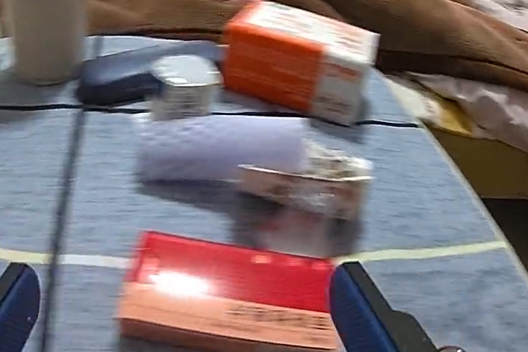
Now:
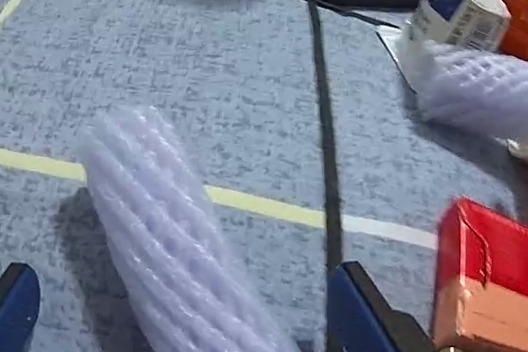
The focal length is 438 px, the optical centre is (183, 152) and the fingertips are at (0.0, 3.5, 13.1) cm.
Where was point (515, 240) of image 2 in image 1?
[194, 253]
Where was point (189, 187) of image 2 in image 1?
out of view
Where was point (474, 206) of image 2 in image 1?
[156, 235]
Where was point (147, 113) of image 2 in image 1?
out of view
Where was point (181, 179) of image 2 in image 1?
out of view
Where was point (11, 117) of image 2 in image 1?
out of view
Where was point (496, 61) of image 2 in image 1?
[198, 123]
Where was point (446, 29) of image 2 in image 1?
[162, 108]
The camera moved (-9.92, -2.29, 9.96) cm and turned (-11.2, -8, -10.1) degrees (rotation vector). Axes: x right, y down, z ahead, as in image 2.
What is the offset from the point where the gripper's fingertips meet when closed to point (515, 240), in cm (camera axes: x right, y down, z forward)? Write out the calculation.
Match in image 1: (194, 253)
Lens distortion: too large to triangulate
Depth: about 13.2 cm
Right of the camera: about 13.0 cm
Down from the camera: about 3.4 cm
Offset = (right, down, depth) - fingertips = (13.0, 3.4, 13.2) - (0.0, 3.5, 13.1) = (13.0, -0.1, 0.1) cm
Between the fingers? no
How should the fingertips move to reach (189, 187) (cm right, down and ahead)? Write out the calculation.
Match in image 1: out of view, so can't triangulate
Depth: about 11.7 cm
Right of the camera = (x - centre x) * depth / focal length = (189 - 183) * 11.7 / 438 = 0.2 cm
Down from the camera = (y - centre y) * depth / focal length = (187 - 152) * 11.7 / 438 = 0.9 cm
Offset = (right, down, depth) - fingertips = (0.2, 0.9, 11.7) - (0.0, 3.5, 13.1) = (0.2, -2.6, -1.4) cm
Between the fingers? no
